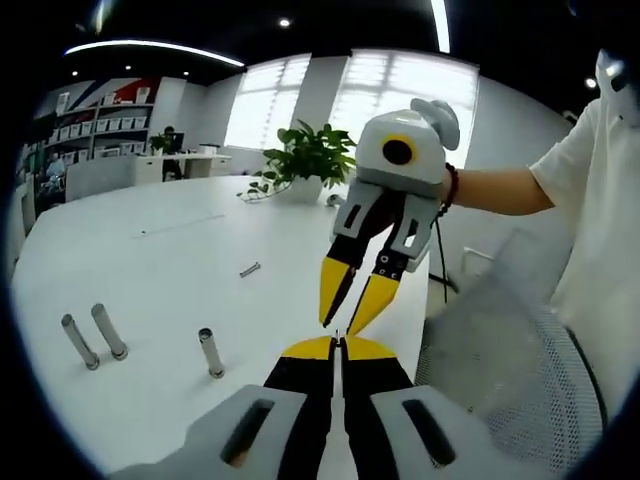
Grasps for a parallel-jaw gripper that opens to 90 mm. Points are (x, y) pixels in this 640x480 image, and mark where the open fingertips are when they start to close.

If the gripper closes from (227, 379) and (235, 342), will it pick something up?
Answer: No

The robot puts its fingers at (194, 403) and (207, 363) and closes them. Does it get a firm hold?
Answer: No

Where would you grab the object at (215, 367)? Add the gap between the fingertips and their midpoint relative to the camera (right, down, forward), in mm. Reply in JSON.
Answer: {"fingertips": [[193, 357], [228, 351]], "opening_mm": 36, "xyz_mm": [-114, 101, 151]}

